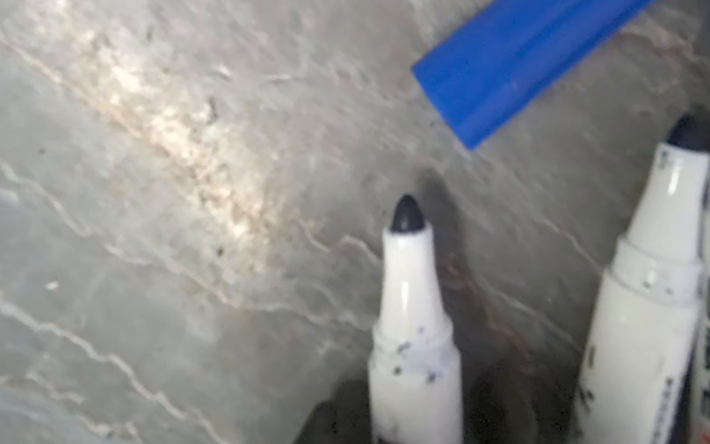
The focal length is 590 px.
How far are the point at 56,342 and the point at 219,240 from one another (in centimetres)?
3.2

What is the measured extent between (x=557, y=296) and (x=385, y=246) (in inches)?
1.17

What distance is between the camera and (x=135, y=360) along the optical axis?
10.6 centimetres

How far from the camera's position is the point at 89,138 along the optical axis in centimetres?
9.5

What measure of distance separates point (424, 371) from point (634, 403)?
0.031 meters

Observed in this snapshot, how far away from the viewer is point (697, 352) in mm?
89

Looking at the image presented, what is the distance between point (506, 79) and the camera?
7.3 cm

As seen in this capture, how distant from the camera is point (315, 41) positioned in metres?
0.086

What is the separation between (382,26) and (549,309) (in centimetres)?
4.9

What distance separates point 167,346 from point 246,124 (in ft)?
0.121

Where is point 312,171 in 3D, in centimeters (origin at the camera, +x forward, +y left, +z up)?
(9.2, 0.6, 0.8)

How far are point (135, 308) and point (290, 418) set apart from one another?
1.18 inches

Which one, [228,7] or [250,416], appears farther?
[250,416]

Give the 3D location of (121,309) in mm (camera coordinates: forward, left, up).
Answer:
(103, 36, -12)

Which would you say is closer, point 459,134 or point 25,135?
point 459,134

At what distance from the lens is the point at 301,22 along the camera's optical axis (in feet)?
0.280

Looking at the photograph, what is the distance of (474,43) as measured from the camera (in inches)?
2.90

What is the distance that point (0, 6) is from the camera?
0.297 ft

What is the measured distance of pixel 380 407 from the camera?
8.9 cm

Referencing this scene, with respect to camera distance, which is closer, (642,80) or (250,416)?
(642,80)

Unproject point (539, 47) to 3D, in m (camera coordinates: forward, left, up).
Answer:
(0.072, -0.024, 0.021)
